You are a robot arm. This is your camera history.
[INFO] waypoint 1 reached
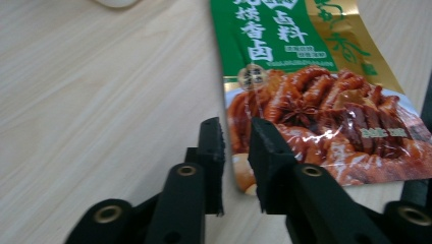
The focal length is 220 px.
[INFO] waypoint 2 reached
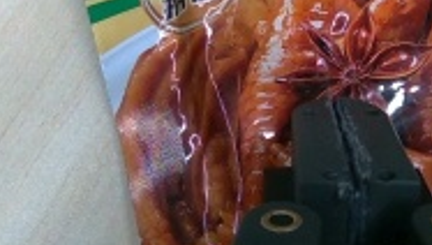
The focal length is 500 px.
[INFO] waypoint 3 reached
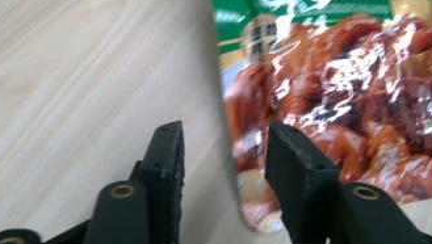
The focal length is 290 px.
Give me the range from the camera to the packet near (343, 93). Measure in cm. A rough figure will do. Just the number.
15
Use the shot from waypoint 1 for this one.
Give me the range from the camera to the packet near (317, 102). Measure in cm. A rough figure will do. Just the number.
17
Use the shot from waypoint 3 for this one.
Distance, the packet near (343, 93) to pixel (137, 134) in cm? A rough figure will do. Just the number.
11
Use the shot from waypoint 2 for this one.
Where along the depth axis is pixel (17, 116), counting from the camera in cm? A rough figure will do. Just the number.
12
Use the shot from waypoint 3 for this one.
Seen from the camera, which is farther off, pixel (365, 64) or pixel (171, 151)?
pixel (365, 64)
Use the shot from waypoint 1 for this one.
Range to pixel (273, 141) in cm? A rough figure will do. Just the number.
8
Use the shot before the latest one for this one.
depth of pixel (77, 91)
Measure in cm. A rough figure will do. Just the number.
13
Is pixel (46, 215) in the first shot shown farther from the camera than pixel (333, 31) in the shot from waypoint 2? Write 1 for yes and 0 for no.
1
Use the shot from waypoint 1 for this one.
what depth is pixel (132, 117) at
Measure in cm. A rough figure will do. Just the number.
17
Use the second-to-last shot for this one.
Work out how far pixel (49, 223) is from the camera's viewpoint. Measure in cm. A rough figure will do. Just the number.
12
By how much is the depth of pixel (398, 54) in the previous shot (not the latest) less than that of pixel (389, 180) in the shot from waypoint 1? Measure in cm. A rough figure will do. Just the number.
5
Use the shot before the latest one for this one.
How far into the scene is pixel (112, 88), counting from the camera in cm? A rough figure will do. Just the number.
12
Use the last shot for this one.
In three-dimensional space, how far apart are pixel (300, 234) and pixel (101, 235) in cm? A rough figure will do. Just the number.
5
